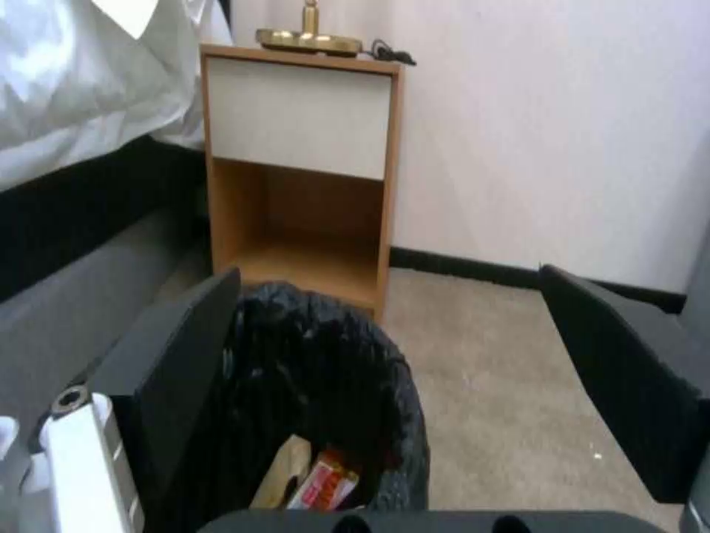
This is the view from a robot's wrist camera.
<question>What's the range from the camera to point (358, 411)?
(A) 35.6cm
(B) 5.0cm
(C) 18.5cm
(D) 9.7cm</question>
<answer>(A) 35.6cm</answer>
<question>Which has the lower depth value, point (496, 213) or point (313, 461)?
(A) point (496, 213)
(B) point (313, 461)</question>
<answer>(B) point (313, 461)</answer>
<question>Pick the farther one: point (75, 50) or point (452, 259).
(A) point (75, 50)
(B) point (452, 259)</question>
<answer>(B) point (452, 259)</answer>
<question>Would point (223, 173) be more than 50cm from the camera in this shot?
(A) Yes
(B) No</question>
<answer>(A) Yes</answer>
